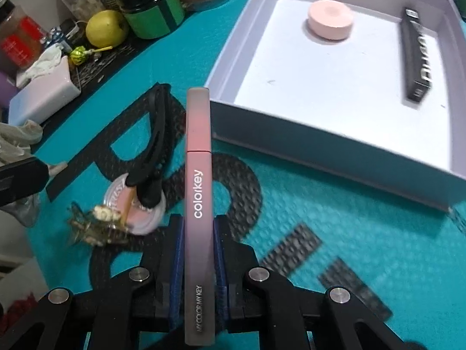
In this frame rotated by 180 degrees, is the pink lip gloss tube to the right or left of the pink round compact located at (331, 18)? right
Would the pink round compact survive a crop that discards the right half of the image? no
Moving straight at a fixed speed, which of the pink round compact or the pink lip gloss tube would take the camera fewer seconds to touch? the pink lip gloss tube
